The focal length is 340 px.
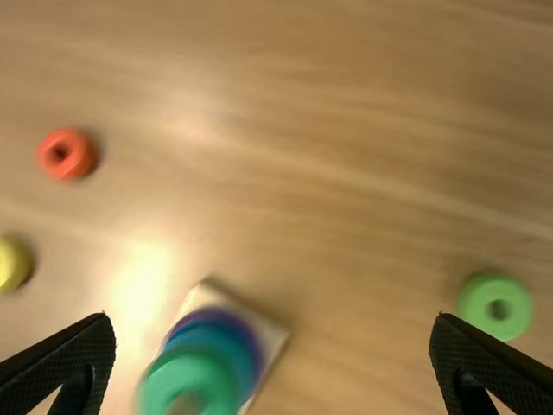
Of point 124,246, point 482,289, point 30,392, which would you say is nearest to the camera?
point 30,392

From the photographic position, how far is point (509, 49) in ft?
0.942

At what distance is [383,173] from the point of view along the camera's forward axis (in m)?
0.285

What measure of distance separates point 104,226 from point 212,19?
0.206 meters

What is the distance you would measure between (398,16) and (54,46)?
309 mm

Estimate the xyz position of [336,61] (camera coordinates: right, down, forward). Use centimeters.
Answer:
(5.7, -12.9, 29.1)

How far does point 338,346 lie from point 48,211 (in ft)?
0.906

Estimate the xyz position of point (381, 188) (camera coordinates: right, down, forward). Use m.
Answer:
(0.094, -0.017, 0.284)

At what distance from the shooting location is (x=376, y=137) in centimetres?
28.7

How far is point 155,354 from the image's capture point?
0.283 metres

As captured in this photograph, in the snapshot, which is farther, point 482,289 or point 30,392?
point 482,289

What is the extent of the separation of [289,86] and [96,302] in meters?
0.251

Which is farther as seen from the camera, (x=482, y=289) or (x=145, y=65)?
(x=145, y=65)

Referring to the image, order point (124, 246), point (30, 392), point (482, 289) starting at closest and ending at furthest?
point (30, 392), point (482, 289), point (124, 246)

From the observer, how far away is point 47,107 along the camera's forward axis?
29.8 cm

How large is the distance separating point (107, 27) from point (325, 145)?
8.82 inches

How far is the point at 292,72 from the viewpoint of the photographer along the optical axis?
0.959ft

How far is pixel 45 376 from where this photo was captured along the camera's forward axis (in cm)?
6.8

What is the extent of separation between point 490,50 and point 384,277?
218 mm

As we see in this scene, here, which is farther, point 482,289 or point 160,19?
point 160,19

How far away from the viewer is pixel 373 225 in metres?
0.283

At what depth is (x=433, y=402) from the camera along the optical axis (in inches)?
10.75

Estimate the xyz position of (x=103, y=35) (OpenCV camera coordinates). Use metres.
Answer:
(-0.152, -0.158, 0.300)
